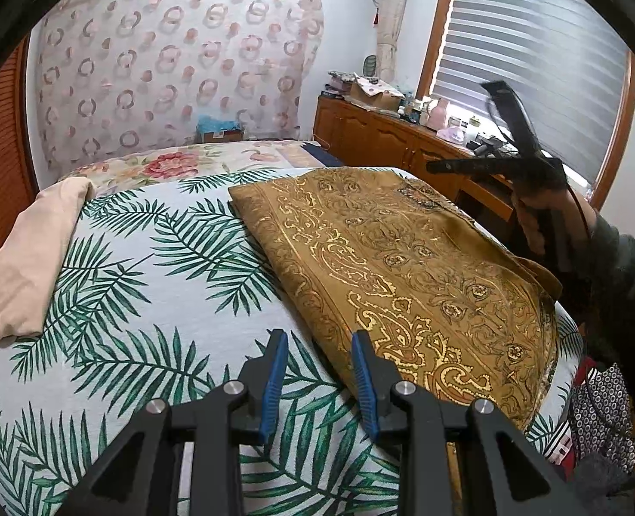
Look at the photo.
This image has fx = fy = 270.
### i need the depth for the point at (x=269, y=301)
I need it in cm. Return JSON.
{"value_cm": 20.4}

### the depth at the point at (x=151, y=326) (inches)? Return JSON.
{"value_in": 6.4}

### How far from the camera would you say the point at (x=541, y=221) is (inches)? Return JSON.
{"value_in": 8.5}

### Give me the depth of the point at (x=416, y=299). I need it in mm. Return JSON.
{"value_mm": 193}

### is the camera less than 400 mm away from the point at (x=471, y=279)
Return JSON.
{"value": true}

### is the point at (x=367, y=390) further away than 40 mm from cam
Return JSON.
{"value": true}

